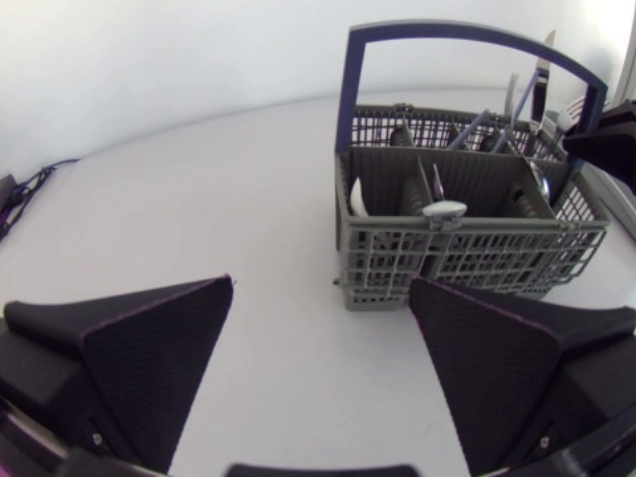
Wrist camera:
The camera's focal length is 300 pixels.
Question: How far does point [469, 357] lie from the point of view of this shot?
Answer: approx. 2.7in

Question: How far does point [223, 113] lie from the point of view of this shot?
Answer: approx. 20.9in

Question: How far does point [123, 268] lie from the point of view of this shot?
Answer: approx. 11.5in

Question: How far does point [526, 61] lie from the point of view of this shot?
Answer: approx. 23.4in

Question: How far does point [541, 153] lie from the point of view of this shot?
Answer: approx. 9.5in

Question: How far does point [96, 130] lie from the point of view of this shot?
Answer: approx. 18.0in

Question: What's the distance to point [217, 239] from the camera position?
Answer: approx. 12.6in

